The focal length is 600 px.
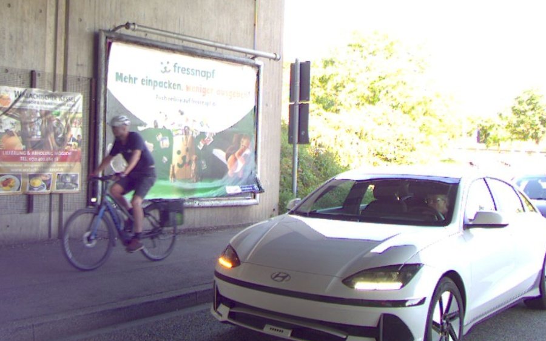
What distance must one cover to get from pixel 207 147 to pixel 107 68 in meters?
2.55

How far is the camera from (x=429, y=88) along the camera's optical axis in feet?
185

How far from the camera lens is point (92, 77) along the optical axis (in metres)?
9.04

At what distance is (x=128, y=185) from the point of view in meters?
7.47

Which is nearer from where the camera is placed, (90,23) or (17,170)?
(17,170)

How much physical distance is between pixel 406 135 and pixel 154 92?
144 feet

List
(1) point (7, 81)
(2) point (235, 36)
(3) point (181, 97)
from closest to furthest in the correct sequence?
1. (1) point (7, 81)
2. (3) point (181, 97)
3. (2) point (235, 36)

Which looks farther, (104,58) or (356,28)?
(356,28)

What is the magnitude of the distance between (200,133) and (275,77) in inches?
96.8

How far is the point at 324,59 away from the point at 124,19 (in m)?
57.5

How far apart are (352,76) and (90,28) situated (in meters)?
57.2

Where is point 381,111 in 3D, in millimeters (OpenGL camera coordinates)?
(8729, 4746, -52203)

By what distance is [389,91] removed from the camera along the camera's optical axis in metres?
59.2

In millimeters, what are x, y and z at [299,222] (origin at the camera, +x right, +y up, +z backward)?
(214, -436, -5352)

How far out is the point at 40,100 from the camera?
8.28 metres

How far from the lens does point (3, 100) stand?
7885mm

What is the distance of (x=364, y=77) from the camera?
2363 inches

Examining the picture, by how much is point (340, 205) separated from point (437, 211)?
2.67ft

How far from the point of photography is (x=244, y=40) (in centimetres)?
1177

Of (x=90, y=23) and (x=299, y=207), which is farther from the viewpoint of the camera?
(x=90, y=23)

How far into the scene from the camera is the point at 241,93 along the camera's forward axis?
1157cm

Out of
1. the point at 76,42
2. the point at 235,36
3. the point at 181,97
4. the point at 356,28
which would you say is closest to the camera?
the point at 76,42

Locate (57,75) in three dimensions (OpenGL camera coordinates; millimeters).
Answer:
(-3216, 1376, -8609)
